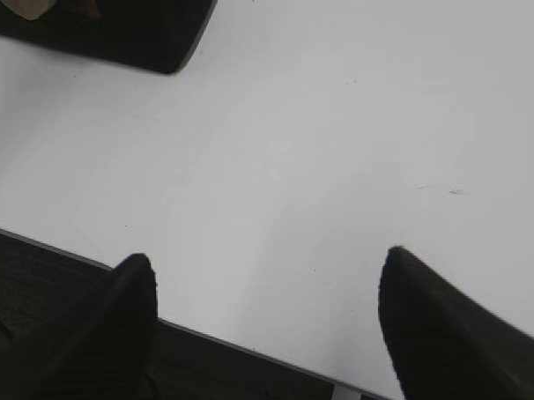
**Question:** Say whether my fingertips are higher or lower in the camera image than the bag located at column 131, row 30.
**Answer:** lower

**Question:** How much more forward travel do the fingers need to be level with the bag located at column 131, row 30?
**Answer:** 12.7 in

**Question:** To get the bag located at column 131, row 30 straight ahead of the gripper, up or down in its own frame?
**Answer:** up

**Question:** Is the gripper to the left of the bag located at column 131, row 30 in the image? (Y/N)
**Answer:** N

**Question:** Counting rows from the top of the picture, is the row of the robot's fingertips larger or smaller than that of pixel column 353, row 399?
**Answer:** smaller

